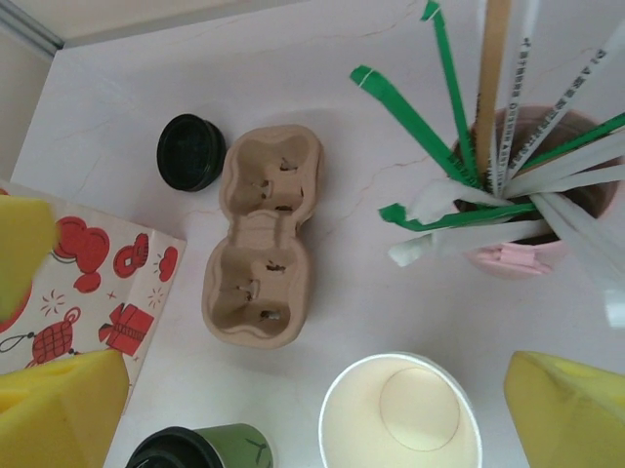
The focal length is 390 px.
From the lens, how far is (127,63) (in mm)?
603

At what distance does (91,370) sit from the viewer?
0.082 m

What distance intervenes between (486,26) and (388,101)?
6.1 centimetres

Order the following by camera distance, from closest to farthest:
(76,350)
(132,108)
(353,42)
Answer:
(76,350) → (353,42) → (132,108)

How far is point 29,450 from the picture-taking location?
6.5cm

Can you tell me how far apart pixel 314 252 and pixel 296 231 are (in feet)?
0.161

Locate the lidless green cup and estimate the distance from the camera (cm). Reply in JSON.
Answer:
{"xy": [400, 414], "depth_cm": 30.1}

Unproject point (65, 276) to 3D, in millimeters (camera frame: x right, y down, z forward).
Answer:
(-210, 36, 327)

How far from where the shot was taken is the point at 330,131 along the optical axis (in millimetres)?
424

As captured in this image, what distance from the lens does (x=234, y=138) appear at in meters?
0.474

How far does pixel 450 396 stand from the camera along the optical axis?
0.292 m

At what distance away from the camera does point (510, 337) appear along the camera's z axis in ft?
1.005

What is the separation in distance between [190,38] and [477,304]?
0.526 meters

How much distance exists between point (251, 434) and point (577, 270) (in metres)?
0.305

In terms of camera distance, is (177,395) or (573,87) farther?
(177,395)

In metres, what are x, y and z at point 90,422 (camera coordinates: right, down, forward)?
(-0.047, 0.040, 0.081)

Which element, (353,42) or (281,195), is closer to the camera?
(281,195)

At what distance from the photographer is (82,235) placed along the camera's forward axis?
0.338 meters
